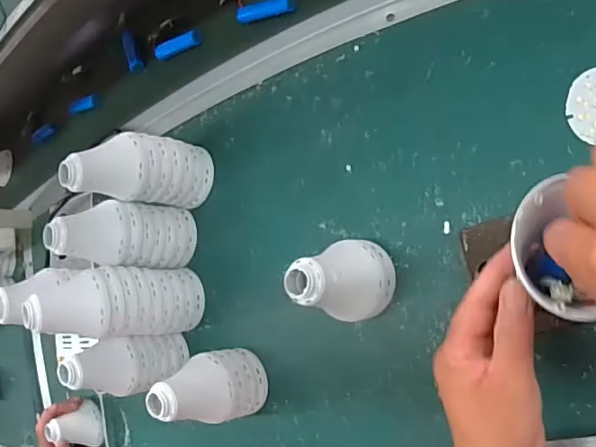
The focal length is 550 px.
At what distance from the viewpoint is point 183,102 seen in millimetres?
608

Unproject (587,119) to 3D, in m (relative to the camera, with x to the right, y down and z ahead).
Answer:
(0.202, -0.082, 0.354)

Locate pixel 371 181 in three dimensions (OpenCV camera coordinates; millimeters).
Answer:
(60, -35, 456)

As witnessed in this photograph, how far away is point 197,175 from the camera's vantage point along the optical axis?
0.556 metres

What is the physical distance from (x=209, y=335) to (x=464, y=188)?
301 millimetres

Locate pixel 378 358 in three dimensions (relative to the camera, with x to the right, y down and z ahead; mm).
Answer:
(65, 110, 440)

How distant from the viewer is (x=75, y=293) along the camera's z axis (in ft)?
1.543

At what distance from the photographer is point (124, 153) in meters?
0.482

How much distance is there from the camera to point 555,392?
1.136ft

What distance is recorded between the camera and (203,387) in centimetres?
46.8

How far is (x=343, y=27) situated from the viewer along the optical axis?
49.0 cm

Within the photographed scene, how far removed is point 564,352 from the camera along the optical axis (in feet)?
1.136

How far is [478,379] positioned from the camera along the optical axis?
26.4 cm
